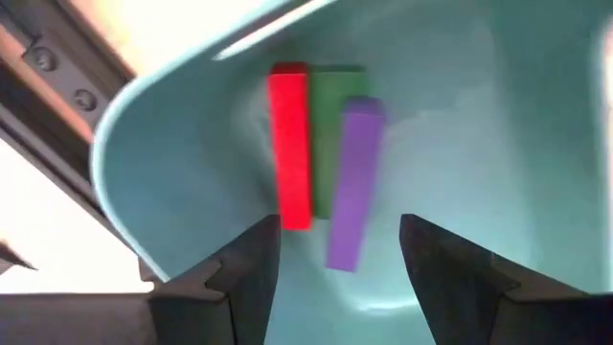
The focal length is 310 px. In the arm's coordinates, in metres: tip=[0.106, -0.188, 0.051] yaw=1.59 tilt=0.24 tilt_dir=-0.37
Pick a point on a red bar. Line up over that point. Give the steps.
Red bar: pixel (288, 81)
Where the gripper would land: (339, 189)
Gap right in the picture ≈ -0.022 m
Gap up in the picture ≈ 0.041 m
Picture right, in the arm's axes = (cos(yaw), sin(yaw)) = (cos(1.59), sin(1.59)) = (-0.019, 1.000)
Picture up, in the arm's axes = (-sin(yaw), cos(yaw)) = (-1.000, -0.019)
Move = gap right × picture right + gap up × picture up = -0.022 × (-0.019, 1.000) + 0.041 × (-1.000, -0.019) = (-0.041, -0.023) m
Target = tip + move = (0.106, -0.188) + (-0.041, -0.023) = (0.065, -0.211) m
Distance to move = √((-0.041)² + (-0.023)²) = 0.047 m
Lined up before moving (within 0.02 m)? 0.047 ≥ 0.02, so no
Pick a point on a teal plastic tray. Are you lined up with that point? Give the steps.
Teal plastic tray: pixel (482, 66)
Where the gripper would land: (339, 189)
Gap right in the picture ≈ 0.058 m
Gap up in the picture ≈ 0.044 m
Picture right, in the arm's axes = (cos(yaw), sin(yaw)) = (cos(1.59), sin(1.59)) = (-0.019, 1.000)
Picture up, in the arm's axes = (-sin(yaw), cos(yaw)) = (-1.000, -0.019)
Move = gap right × picture right + gap up × picture up = 0.058 × (-0.019, 1.000) + 0.044 × (-1.000, -0.019) = (-0.045, 0.057) m
Target = tip + move = (0.106, -0.188) + (-0.045, 0.057) = (0.061, -0.131) m
Distance to move = √((-0.045)² + 0.057²) = 0.073 m
Lined up (within 0.02 m)? 0.073 ≥ 0.02, so no
